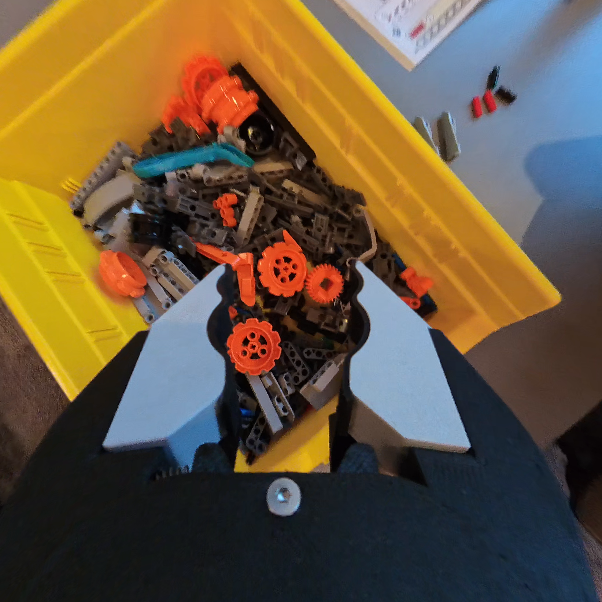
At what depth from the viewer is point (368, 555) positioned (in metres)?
0.04

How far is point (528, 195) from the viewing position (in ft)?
0.77

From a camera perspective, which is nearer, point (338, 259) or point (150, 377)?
point (150, 377)

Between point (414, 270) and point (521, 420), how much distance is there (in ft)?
0.46

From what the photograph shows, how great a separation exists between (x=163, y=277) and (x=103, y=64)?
5.60 inches

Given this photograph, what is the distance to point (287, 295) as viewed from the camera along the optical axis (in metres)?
0.22

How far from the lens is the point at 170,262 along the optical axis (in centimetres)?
21.7

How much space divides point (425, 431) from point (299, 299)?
0.565 ft

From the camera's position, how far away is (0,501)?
38.95 inches

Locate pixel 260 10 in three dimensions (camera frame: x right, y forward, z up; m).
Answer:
(-0.024, 0.166, 0.171)

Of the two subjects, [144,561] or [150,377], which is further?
[150,377]

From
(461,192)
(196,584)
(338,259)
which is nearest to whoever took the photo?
(196,584)

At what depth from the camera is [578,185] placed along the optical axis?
9.21 inches

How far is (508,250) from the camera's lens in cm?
13.8

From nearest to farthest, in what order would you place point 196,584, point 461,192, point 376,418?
point 196,584 → point 376,418 → point 461,192

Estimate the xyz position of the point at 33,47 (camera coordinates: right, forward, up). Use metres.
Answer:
(-0.149, 0.155, 0.141)

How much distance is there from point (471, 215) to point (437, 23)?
0.704 feet

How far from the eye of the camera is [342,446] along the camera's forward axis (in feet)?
0.60

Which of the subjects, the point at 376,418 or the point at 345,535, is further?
the point at 376,418

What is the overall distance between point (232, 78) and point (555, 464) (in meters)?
0.52

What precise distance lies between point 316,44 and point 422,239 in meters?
0.12

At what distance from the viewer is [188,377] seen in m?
0.08

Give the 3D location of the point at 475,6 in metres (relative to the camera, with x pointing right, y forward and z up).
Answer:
(0.143, 0.239, 0.243)
